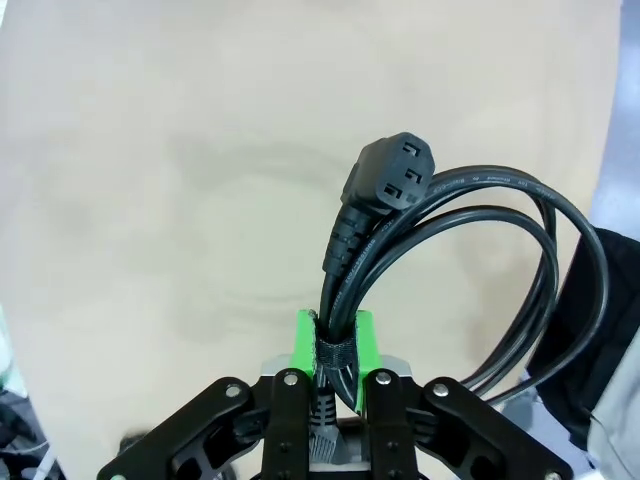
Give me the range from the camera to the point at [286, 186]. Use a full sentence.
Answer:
The depth of the point at [286, 186] is 26.6 centimetres.
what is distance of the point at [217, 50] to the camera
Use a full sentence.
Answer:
The point at [217, 50] has a depth from the camera of 22.8 centimetres.
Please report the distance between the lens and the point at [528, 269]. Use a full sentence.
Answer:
The camera sees the point at [528, 269] at a depth of 30.2 centimetres.
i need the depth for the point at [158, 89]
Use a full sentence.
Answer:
From the viewpoint of this photo, the point at [158, 89] is 23.4 centimetres away.
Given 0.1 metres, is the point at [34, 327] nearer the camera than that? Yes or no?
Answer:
No
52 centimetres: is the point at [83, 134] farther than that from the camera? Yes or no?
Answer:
No
